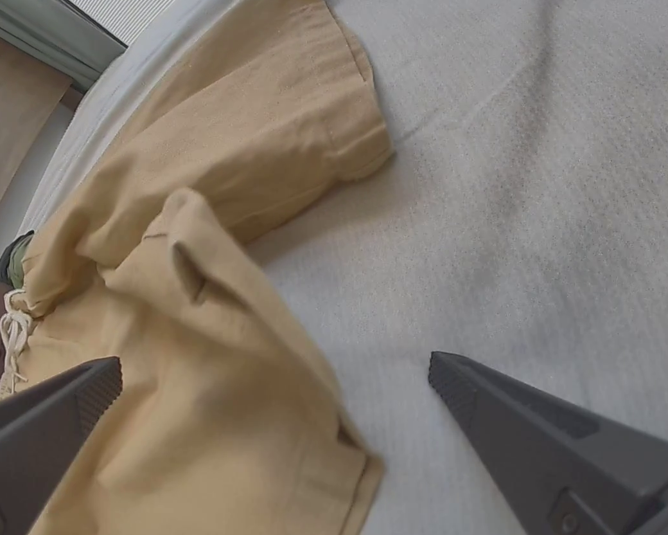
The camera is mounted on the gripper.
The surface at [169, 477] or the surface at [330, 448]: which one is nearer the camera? the surface at [330, 448]
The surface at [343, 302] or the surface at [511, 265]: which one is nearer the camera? the surface at [511, 265]
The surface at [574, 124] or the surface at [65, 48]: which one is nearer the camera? the surface at [574, 124]
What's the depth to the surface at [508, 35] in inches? 4.3 inches
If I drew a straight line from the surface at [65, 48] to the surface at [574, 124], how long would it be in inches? 56.2 inches
